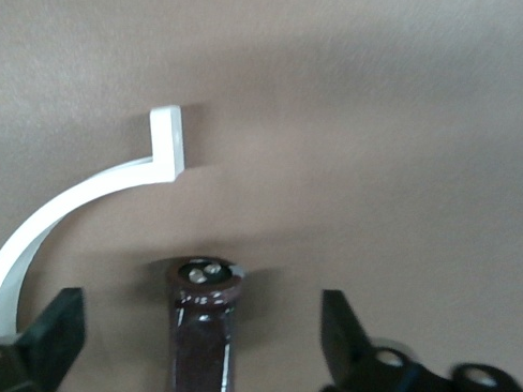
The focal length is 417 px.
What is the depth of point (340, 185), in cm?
17.0
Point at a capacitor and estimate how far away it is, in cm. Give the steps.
Location: (199, 330)
Opposite edges: (170, 332), (232, 333)
Apparent size = √((232 − 170)² + (333 − 332)²) = 62 px
True size ≈ 2.3 cm
Depth = focal length × true size ÷ apparent size = 417 × 2.3 ÷ 62 = 15.5 cm
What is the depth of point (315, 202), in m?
0.171
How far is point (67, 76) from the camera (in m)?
0.161
